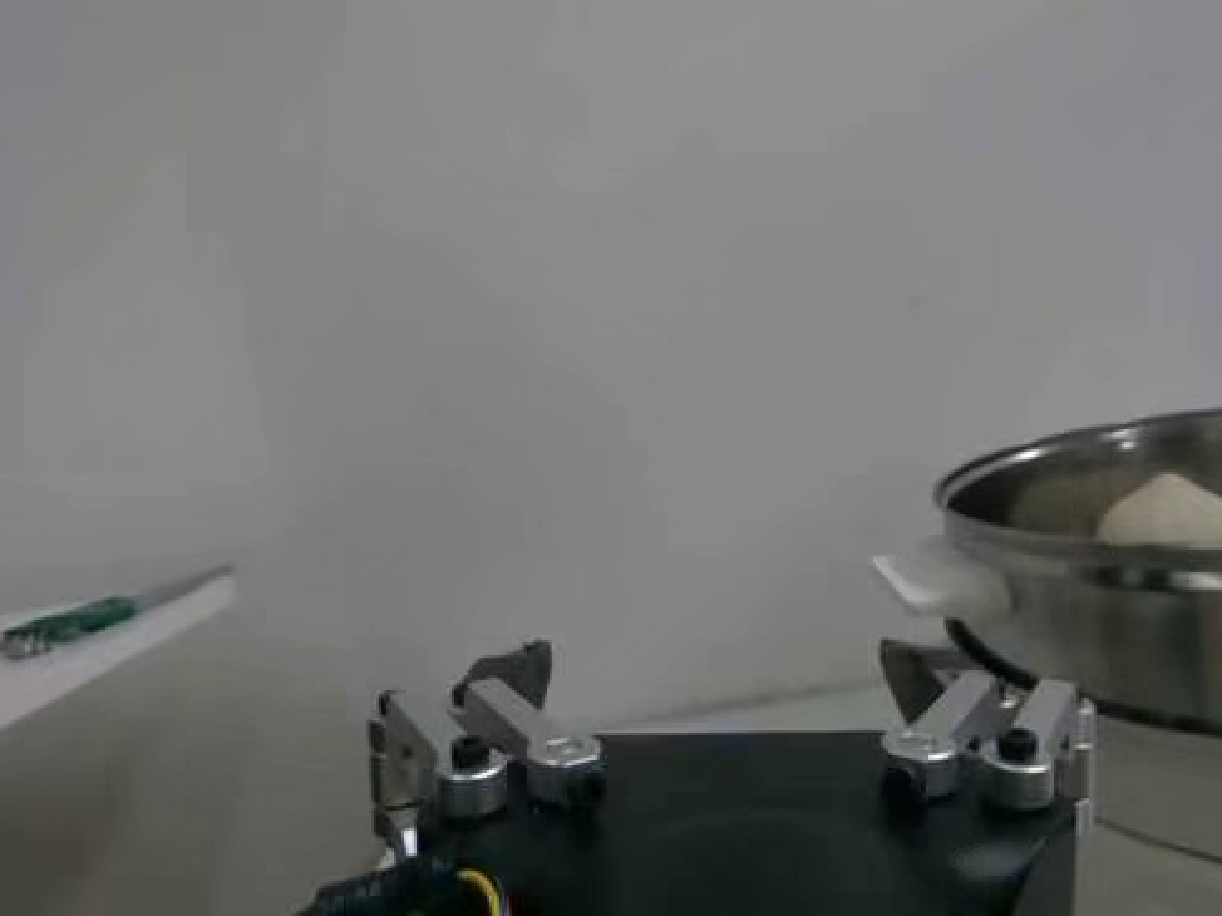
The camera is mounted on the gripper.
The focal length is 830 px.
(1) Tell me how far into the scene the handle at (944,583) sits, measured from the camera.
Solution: The estimated depth of the handle at (944,583) from the camera is 37.8 cm.
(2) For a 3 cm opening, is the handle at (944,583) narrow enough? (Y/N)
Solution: N
